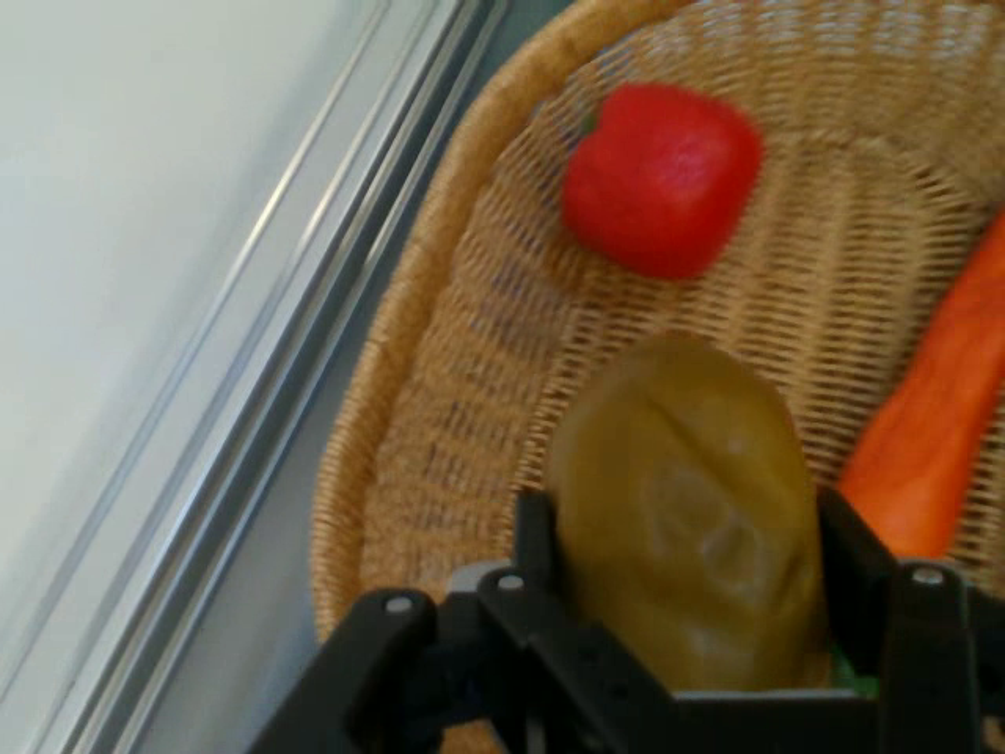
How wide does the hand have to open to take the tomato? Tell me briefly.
6.5 cm
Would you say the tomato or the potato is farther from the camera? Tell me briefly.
The tomato sits farther back.
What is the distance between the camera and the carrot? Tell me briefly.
Around 30.7 cm.
